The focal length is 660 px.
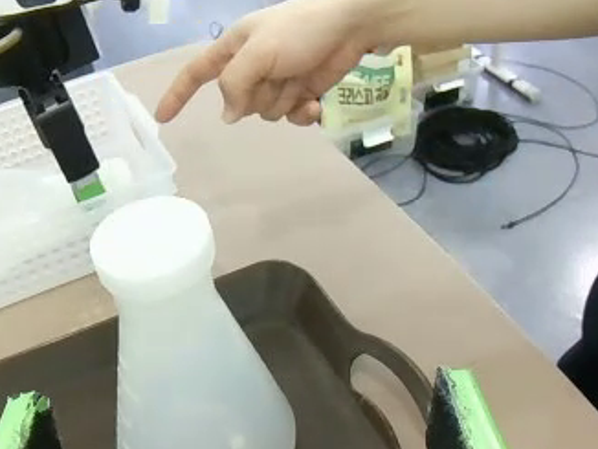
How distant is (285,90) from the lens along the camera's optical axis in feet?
1.402

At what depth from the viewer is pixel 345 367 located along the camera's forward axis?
0.409m

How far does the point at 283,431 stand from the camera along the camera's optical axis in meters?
0.342

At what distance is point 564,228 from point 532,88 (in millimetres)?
743

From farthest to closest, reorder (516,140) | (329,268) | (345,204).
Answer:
1. (516,140)
2. (345,204)
3. (329,268)

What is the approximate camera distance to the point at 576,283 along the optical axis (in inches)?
64.67

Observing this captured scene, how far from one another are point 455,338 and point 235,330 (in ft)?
0.634

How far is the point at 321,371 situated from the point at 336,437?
5.1 cm

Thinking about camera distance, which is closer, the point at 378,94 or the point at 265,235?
the point at 265,235

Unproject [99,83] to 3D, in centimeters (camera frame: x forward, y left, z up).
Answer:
(62.0, 19.2, 13.9)

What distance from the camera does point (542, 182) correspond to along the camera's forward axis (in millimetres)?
1968

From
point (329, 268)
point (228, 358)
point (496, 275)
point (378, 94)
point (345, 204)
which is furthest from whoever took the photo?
point (378, 94)

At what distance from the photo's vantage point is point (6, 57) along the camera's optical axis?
1.355 ft

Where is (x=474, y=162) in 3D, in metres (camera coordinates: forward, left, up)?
(1.995, -0.538, 0.191)

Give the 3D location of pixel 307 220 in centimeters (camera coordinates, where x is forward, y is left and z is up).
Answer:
(53.8, -0.7, 0.3)

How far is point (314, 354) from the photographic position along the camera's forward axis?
42.8cm

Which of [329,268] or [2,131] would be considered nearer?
[329,268]

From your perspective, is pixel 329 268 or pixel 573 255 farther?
pixel 573 255

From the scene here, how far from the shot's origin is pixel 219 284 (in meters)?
0.447

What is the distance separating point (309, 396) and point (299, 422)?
1.9 centimetres

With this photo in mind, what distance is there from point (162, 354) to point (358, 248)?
0.260 meters

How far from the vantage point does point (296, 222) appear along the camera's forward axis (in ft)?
1.769

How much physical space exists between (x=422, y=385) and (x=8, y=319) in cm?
31.4
